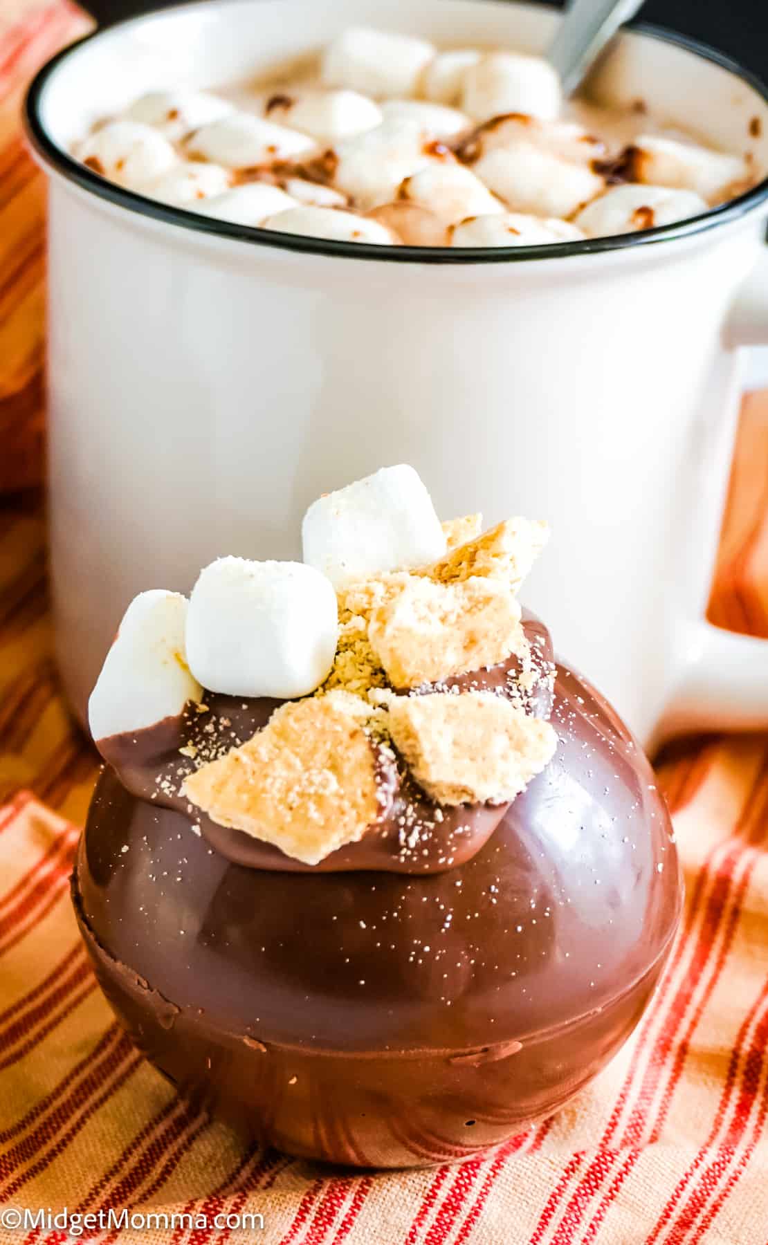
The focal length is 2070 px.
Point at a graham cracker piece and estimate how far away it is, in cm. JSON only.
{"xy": [300, 778], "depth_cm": 20.2}
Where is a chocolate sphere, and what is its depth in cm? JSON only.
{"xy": [391, 958], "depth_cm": 20.5}
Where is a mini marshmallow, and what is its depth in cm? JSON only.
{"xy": [261, 628], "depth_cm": 20.6}
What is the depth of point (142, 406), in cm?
27.4
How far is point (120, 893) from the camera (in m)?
0.218
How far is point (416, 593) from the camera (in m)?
0.217
